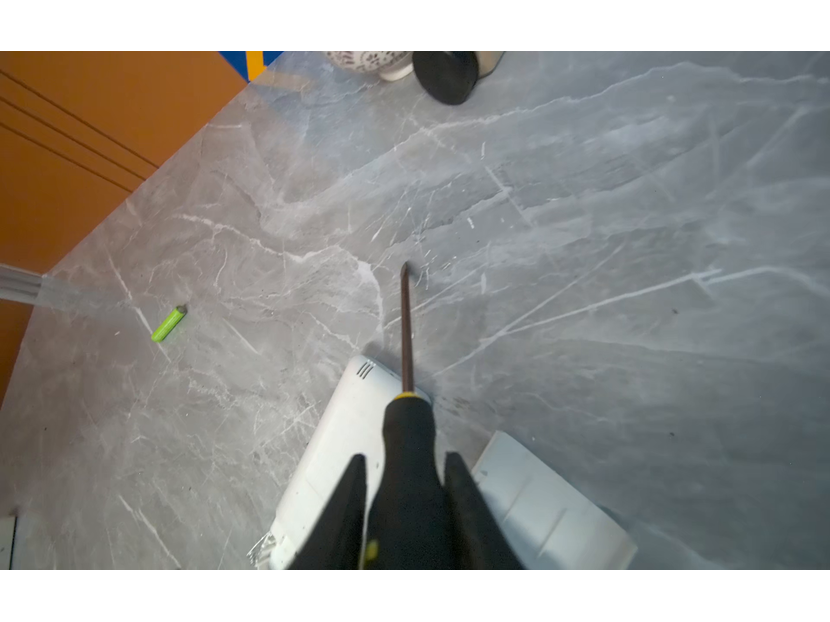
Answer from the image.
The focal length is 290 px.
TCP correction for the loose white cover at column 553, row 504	6.2 centimeters right; 3.6 centimeters down
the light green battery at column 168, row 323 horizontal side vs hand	Left
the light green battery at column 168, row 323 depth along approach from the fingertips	19.3 centimeters
